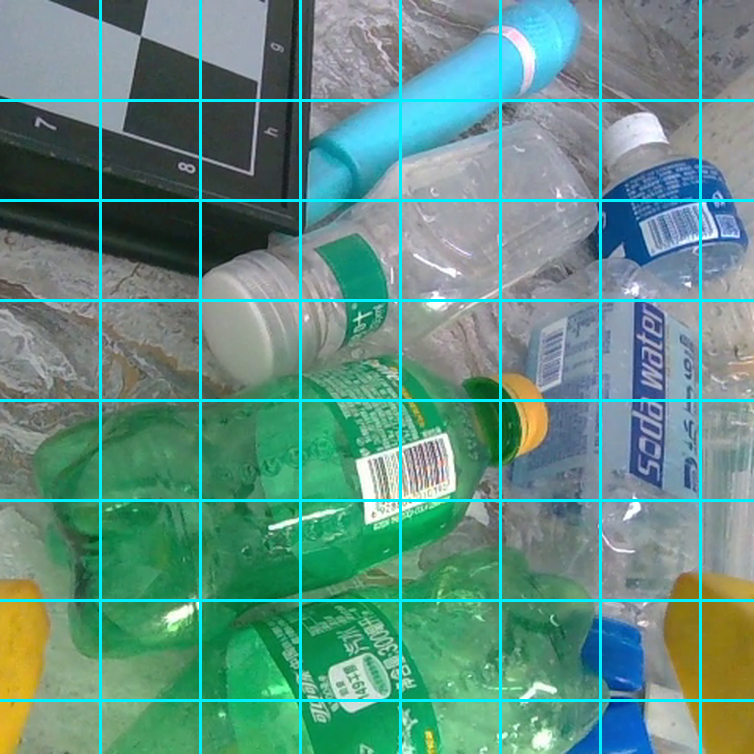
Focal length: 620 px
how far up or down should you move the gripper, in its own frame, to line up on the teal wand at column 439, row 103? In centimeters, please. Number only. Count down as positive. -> -6.5
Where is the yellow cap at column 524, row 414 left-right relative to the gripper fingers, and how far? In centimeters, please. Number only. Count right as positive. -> +5.8
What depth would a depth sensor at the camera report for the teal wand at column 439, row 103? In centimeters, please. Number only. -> 26.9
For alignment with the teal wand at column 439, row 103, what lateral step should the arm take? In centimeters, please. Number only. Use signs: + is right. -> +3.8
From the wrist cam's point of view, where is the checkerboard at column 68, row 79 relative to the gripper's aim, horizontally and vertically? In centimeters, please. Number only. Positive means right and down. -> [-8.3, -7.4]
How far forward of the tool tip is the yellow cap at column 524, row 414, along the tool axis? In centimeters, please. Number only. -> 11.6
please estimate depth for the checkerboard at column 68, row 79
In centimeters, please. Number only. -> 17.9
